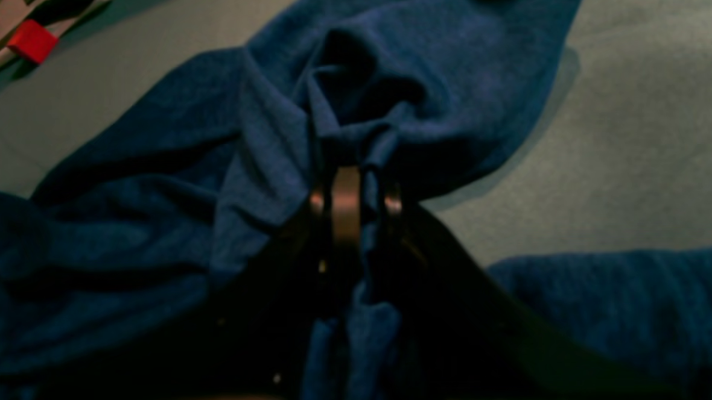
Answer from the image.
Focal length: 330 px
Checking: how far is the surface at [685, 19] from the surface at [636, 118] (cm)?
approx. 4.8 cm
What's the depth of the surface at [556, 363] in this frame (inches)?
approx. 1.9 in
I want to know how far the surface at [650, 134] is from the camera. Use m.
approx. 0.108 m
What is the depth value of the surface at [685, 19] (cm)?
approx. 11.9 cm
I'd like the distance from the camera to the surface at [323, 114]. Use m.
approx. 0.118 m
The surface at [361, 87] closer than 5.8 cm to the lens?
no
